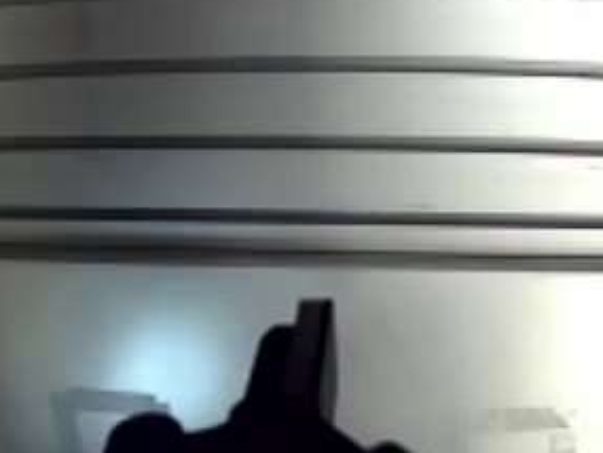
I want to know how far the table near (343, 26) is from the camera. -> 0.480 m
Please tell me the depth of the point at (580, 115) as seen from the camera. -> 0.480 m
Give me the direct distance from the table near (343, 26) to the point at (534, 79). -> 0.120 m
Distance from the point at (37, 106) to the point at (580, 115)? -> 0.354 m
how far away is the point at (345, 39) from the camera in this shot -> 0.483 m
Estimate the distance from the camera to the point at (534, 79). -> 0.476 m
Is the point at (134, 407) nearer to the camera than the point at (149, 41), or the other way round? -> The point at (149, 41)
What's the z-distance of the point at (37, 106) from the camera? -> 0.524 m
